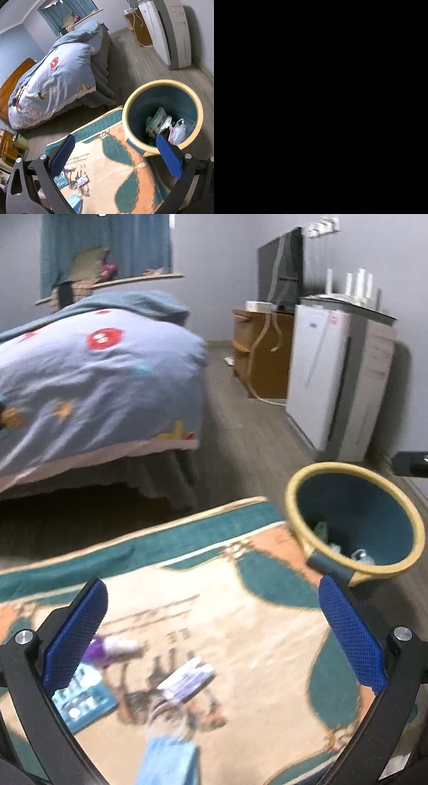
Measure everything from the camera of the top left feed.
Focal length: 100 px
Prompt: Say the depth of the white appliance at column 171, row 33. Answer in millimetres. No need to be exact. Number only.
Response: 424

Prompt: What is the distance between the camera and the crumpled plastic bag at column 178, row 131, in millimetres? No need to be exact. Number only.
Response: 314

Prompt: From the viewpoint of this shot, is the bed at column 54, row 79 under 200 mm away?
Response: No.

